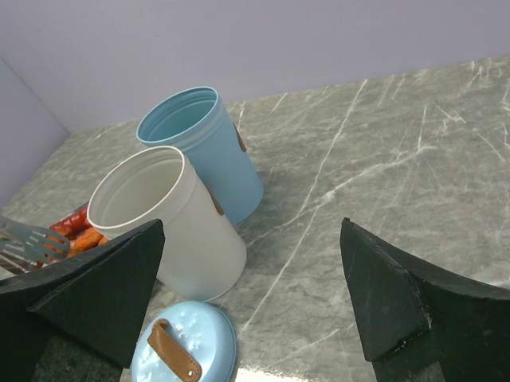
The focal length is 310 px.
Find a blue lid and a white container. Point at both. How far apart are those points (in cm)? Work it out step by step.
Blue lid: pixel (190, 349), depth: about 30.1 cm
White container: pixel (171, 223), depth: about 27.7 cm
Offset in the image plane: about 12.6 cm
Depth offset = 30.1 - 27.7 = 2.4 cm
Distance = sqrt(offset in the image plane^2 + depth offset^2) = sqrt(12.6^2 + 2.4^2) = 12.8 cm
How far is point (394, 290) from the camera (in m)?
0.087
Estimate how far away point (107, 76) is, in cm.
70.4
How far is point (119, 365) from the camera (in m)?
0.104
